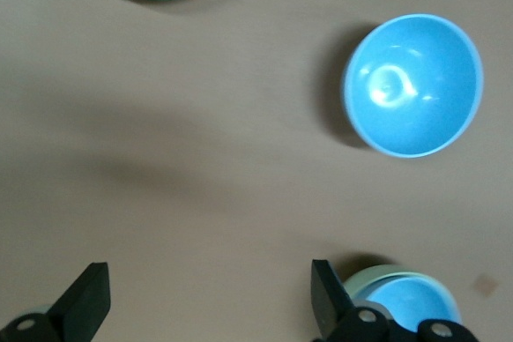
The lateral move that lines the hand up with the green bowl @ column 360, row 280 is 14.8 centimeters to the right.
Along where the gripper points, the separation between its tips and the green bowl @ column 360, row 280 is 19.7 centimeters.
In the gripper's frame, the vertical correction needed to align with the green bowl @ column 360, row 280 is 11.0 centimeters down.
